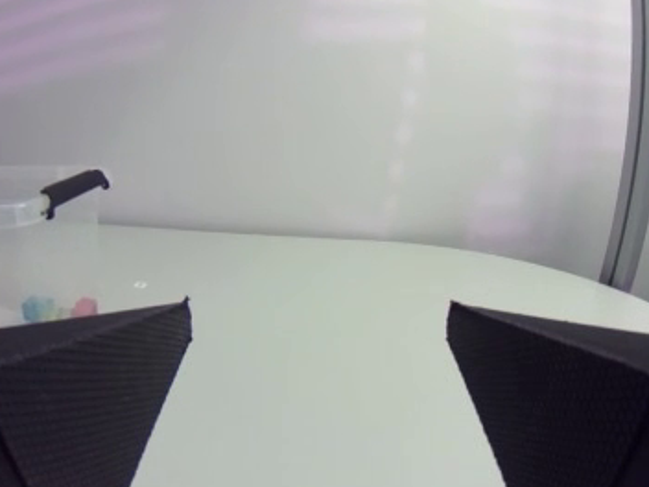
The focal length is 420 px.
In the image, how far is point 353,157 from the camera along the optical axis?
0.780 metres

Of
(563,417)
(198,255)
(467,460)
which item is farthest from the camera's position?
(198,255)

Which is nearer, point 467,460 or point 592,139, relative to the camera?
point 467,460

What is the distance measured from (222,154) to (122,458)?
2.466 feet

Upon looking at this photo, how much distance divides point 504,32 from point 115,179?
0.847 metres

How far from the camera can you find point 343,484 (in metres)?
0.264

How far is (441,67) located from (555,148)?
30.6 cm

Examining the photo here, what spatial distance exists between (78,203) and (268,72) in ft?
1.596

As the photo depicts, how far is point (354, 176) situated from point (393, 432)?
1.811 ft

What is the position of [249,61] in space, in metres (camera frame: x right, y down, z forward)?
(-0.140, -0.335, 0.718)

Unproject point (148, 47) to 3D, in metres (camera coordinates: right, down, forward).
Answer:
(-0.345, -0.375, 0.700)

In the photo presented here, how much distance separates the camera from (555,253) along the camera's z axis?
0.854 metres

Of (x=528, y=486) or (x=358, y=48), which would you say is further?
(x=358, y=48)

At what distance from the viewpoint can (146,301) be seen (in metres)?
0.502

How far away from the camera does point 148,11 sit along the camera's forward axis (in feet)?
2.221

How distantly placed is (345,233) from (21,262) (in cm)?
62.6

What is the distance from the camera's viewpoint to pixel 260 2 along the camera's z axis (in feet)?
2.236

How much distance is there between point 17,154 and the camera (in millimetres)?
756

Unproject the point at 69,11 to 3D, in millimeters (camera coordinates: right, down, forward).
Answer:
(-544, -474, 664)

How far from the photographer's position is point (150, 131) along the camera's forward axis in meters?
0.754

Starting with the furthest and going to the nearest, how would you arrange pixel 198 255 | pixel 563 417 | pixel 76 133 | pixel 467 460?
pixel 76 133 > pixel 198 255 > pixel 467 460 > pixel 563 417

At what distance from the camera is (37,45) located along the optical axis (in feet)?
2.236

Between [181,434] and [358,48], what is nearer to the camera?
[181,434]
